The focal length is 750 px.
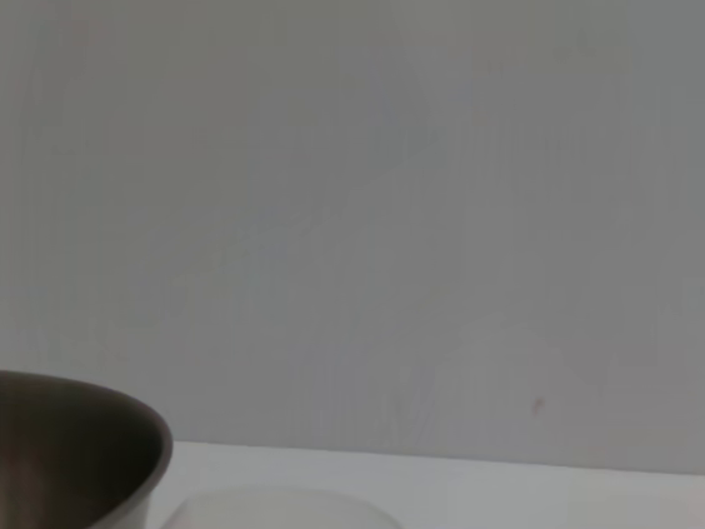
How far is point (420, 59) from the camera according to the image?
43.6 centimetres

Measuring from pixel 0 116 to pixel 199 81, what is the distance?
129mm

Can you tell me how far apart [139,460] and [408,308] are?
24.1 cm

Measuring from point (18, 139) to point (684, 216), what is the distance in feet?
1.329

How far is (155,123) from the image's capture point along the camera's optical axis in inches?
18.37

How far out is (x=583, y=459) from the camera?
479 mm

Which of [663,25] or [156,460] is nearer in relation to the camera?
[156,460]

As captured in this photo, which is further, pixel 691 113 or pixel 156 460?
pixel 691 113

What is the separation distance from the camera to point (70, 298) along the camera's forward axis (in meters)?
0.502

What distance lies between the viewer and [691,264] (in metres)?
0.443

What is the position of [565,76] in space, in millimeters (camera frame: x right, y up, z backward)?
(121, 106, -428)

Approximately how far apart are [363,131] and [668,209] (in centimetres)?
18.3

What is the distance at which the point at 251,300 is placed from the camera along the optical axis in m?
0.486

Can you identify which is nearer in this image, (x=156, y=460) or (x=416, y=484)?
(x=156, y=460)

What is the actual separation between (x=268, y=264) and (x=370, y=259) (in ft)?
0.214

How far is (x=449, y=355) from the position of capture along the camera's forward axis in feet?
1.560

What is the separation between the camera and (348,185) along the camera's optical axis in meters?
0.459

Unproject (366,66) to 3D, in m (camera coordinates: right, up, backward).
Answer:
(0.008, 0.115, -0.442)

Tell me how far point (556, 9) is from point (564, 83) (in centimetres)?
4.0

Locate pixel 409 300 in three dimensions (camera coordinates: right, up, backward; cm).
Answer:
(3.6, -2.3, -47.1)

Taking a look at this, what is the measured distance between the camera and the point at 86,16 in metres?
0.458
